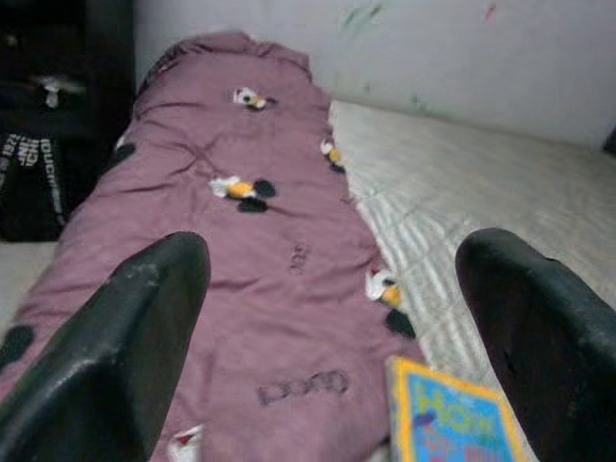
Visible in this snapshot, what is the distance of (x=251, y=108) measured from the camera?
1053mm

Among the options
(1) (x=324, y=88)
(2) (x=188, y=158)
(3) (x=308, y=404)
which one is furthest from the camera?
(1) (x=324, y=88)

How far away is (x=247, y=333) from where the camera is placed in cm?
46.3

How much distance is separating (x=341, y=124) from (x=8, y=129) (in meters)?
0.844

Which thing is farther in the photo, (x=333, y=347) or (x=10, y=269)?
(x=10, y=269)

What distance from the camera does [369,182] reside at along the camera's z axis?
3.043ft

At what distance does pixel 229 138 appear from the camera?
0.878 m

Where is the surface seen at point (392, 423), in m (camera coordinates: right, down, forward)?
(0.088, 0.200, 0.413)

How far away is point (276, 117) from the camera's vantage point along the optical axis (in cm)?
103.1

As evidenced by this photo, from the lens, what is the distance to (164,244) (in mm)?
86

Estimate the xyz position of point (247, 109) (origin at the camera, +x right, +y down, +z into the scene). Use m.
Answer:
(-0.158, -0.317, 1.038)

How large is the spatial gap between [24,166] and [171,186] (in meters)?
0.489

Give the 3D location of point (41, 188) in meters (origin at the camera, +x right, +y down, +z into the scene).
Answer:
(-0.644, -0.104, 0.961)

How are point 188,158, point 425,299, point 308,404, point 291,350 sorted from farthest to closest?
1. point 188,158
2. point 425,299
3. point 291,350
4. point 308,404

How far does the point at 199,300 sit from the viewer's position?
98mm

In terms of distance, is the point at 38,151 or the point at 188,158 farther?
the point at 38,151

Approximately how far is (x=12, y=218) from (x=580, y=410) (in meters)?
1.204

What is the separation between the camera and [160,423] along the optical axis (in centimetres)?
7.5

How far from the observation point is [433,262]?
722 millimetres

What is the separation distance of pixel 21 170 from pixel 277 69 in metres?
0.725

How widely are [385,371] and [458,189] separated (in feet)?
2.211

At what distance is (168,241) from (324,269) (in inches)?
20.22
